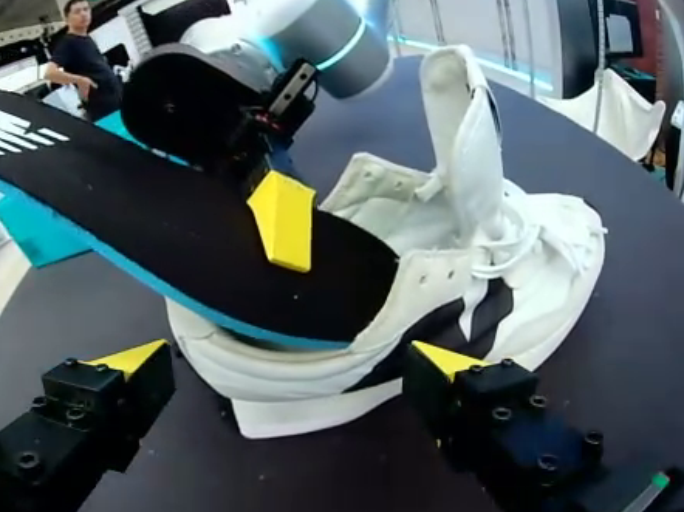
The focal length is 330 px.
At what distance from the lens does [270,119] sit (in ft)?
0.578

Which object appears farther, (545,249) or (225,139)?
(225,139)

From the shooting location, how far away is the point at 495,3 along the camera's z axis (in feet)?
8.330

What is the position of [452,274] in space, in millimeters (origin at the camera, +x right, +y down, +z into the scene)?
(48, 9, 136)

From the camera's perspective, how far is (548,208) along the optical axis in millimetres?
174

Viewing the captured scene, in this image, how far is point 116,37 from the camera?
4.423 meters

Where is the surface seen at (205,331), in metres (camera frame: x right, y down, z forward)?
(-0.059, 0.034, 0.132)

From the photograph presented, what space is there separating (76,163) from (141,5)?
748.1 centimetres

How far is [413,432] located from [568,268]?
0.125 m

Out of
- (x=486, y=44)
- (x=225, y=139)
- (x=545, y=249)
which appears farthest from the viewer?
(x=486, y=44)

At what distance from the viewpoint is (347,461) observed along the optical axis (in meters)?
0.162

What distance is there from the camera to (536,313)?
15.5 centimetres

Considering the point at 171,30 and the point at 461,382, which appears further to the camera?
the point at 171,30

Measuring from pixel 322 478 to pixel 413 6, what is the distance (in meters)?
5.477

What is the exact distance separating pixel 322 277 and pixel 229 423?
13.0 cm

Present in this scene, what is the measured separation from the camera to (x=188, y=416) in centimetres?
19.4

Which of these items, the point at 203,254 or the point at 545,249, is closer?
the point at 203,254

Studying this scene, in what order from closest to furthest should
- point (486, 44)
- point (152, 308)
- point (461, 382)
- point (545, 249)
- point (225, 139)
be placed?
1. point (461, 382)
2. point (545, 249)
3. point (225, 139)
4. point (152, 308)
5. point (486, 44)

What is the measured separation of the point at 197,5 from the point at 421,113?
693.5cm

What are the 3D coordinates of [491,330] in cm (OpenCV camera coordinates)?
(7.8, 3.9, 15.4)

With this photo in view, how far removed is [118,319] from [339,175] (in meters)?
0.305

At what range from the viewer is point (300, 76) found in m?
0.166

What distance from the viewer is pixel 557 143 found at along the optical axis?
0.357 metres
